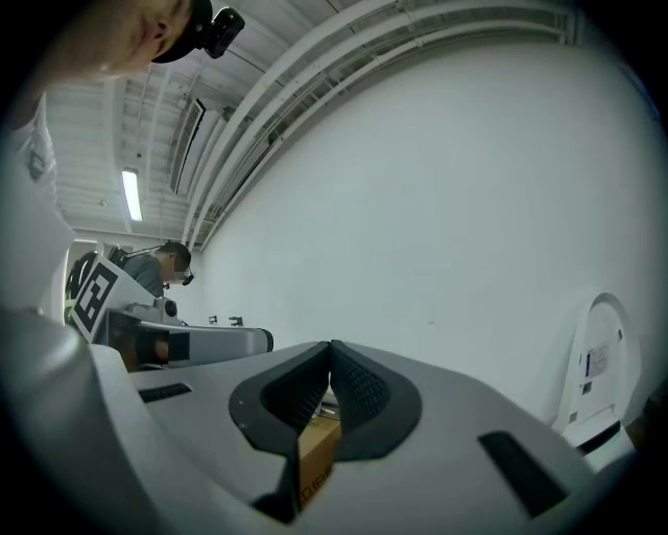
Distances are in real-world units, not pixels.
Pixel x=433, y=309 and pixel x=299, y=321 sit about 76 centimetres from each other.
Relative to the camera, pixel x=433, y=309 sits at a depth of 53 centimetres.
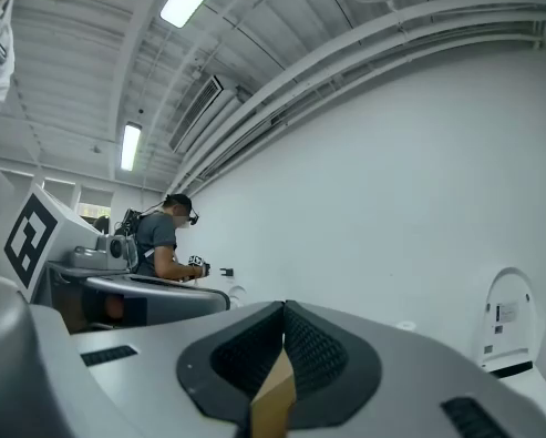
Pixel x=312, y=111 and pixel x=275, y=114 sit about 40 centimetres from each other.
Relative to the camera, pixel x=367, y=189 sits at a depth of 105 centimetres.
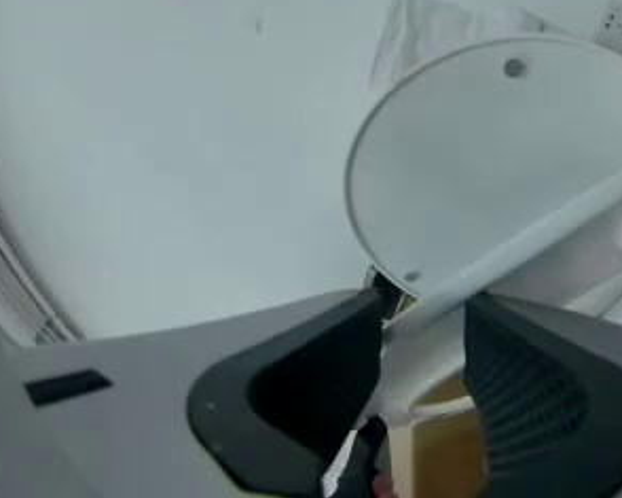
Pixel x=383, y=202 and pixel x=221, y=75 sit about 46 centimetres from each other.
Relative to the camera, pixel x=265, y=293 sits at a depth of 108 centimetres.
